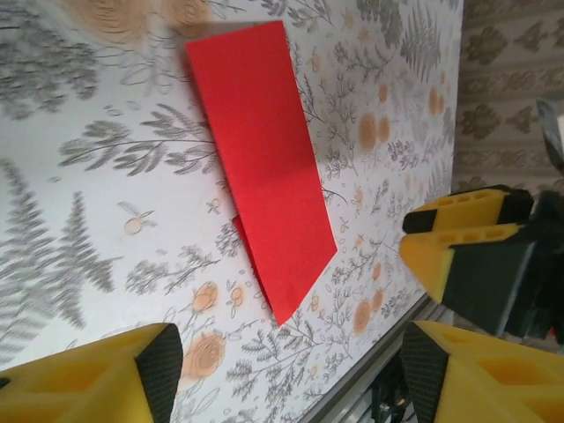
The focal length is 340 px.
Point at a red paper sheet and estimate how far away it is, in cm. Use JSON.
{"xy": [241, 68], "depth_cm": 20.7}
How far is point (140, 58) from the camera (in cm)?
16.3
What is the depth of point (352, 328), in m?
0.373
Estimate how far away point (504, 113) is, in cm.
63.9
